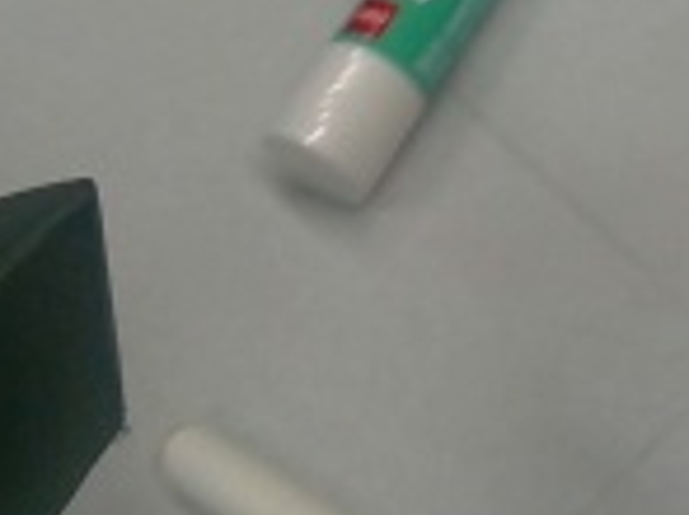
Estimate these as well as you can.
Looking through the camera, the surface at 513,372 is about 20.6 centimeters away.
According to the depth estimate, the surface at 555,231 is 21.5 centimeters from the camera.
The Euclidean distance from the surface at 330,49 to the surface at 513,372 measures 7.9 centimeters.
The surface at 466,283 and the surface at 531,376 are 2.5 centimeters apart.
